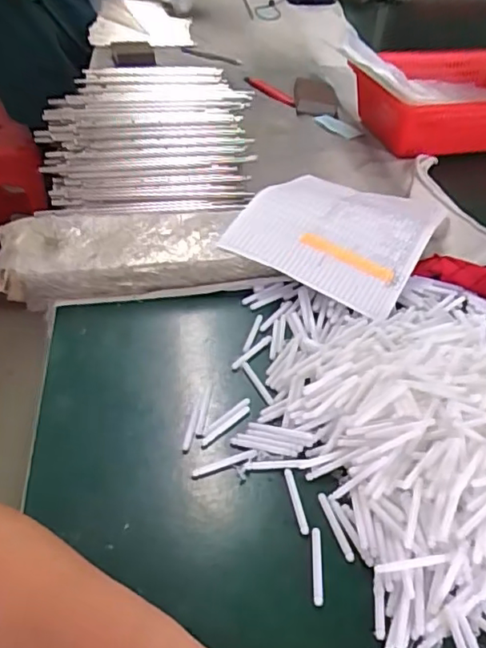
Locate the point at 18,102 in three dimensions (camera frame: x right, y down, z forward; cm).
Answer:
(-50.2, -49.1, 131.7)

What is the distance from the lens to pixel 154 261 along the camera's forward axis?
617 millimetres

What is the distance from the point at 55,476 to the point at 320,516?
0.22 metres

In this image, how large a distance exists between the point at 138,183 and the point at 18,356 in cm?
110.9

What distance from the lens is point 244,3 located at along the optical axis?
1396 mm

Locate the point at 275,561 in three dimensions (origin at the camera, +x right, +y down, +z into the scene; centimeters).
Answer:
(2.4, 17.7, 41.0)

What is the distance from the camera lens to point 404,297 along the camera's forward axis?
645 millimetres

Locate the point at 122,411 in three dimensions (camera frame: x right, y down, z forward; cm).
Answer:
(-10.9, 7.9, 51.0)

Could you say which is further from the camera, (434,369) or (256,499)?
(434,369)

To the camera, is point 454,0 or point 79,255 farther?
point 454,0

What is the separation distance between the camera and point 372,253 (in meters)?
0.65

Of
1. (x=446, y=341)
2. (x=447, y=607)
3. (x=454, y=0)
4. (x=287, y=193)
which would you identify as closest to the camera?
(x=447, y=607)

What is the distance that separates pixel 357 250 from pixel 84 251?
0.30 m

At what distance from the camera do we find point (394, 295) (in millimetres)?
627

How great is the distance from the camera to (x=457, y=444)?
450 mm

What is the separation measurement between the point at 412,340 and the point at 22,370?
1375 millimetres

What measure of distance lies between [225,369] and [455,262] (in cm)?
31.5

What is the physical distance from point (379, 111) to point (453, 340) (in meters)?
0.54

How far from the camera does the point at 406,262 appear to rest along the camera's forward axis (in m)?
0.65

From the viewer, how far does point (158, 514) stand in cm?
43.6

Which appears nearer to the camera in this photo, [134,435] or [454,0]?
[134,435]

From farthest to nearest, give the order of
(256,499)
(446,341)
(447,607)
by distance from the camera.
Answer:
(446,341) → (256,499) → (447,607)

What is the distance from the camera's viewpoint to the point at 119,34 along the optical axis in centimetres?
120.1
